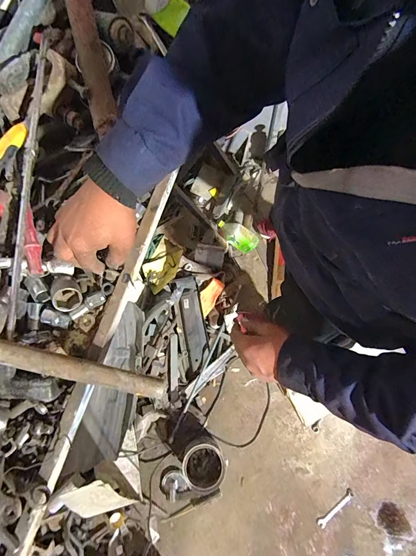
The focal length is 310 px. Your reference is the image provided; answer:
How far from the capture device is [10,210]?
1.477 ft

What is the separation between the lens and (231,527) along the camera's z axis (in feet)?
3.91

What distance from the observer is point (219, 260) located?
145.4 cm

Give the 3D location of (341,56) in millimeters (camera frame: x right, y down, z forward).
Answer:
(95, -157, 220)

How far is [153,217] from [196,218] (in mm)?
1060

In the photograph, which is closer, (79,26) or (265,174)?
(79,26)

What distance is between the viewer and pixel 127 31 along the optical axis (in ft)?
1.68

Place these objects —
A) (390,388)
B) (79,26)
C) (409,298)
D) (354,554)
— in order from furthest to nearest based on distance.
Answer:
(354,554) → (79,26) → (390,388) → (409,298)

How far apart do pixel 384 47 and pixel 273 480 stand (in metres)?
1.45

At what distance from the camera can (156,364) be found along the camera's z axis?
132.7 centimetres

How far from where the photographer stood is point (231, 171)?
158.6 centimetres

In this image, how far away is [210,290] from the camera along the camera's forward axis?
4.616 ft

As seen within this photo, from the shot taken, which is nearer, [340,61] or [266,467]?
[340,61]

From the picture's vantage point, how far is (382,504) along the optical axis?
1.23m

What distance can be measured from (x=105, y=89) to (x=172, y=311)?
3.300 feet

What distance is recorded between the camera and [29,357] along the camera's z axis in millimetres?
383

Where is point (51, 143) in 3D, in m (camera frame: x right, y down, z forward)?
(-0.262, -0.225, 0.519)

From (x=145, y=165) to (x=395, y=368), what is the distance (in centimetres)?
38.2

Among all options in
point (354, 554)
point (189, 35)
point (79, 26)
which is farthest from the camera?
point (354, 554)

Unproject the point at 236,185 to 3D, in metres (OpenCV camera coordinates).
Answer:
(0.144, -0.464, 1.553)

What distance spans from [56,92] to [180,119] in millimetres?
271

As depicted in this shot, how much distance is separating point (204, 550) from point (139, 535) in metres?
0.26

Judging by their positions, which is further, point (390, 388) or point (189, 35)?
point (390, 388)
